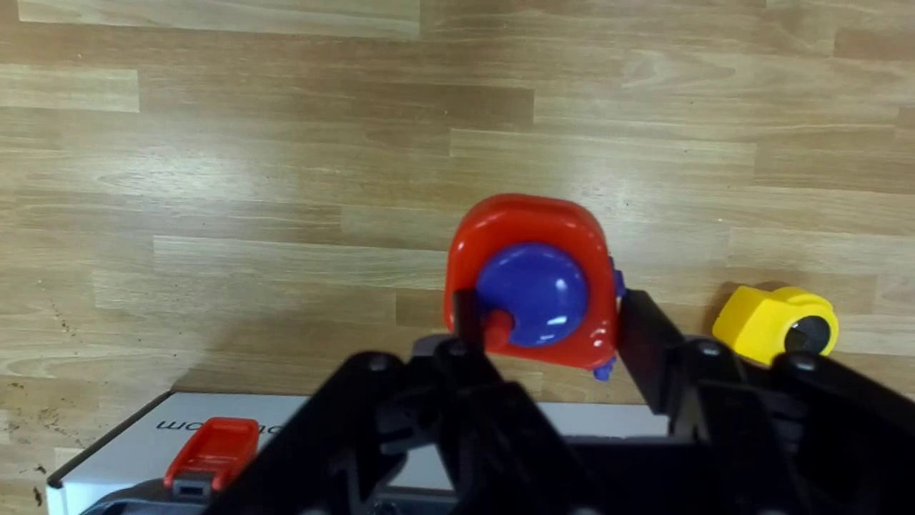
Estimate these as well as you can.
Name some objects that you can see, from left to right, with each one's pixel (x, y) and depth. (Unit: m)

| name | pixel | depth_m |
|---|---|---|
| white box | [140, 449] | 0.295 |
| red plastic part | [222, 447] | 0.251 |
| red plastic part | [498, 222] | 0.159 |
| yellow plastic toy | [759, 325] | 0.323 |

